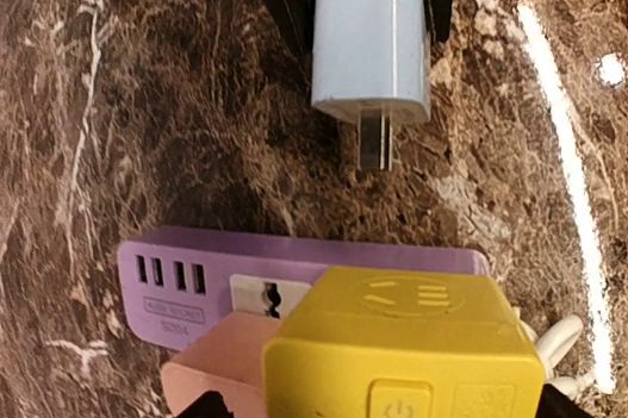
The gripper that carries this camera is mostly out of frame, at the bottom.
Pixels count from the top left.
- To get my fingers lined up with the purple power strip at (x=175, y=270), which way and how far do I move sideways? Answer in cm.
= left 8.3
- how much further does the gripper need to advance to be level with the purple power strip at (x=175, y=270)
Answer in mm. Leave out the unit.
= 65
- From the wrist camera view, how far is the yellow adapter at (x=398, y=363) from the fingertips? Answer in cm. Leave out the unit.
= 2.9
